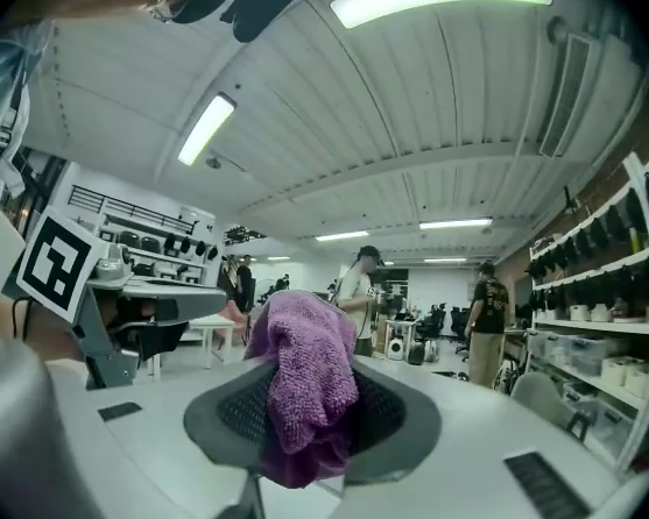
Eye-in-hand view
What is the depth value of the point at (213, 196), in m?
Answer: 3.328
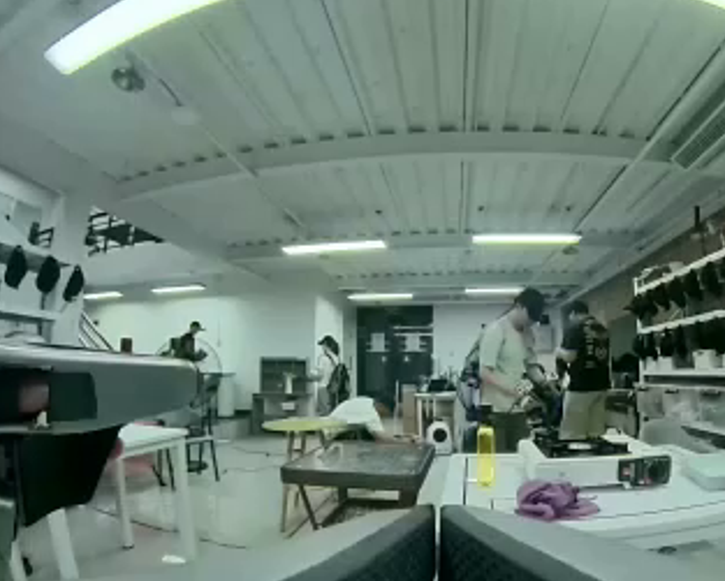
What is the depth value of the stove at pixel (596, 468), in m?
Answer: 0.638
